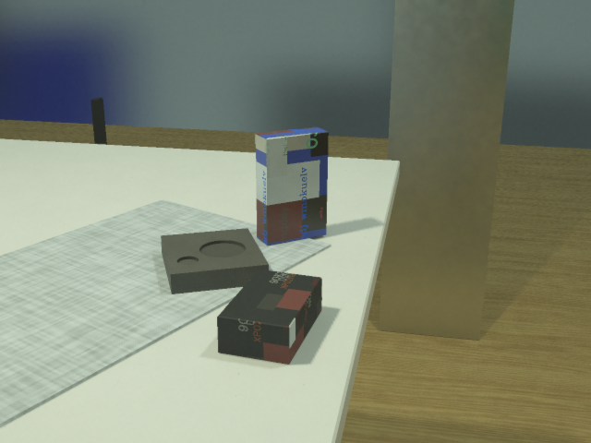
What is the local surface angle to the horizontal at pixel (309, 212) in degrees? 90°
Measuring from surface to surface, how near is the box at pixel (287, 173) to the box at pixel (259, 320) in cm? 12.7 cm
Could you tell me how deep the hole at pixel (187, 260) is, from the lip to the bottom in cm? 0.3 cm
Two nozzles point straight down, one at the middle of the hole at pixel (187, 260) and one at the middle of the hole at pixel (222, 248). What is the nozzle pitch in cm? 4.2 cm
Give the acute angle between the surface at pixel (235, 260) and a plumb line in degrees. 85°
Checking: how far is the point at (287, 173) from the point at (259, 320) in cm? 24.1 cm
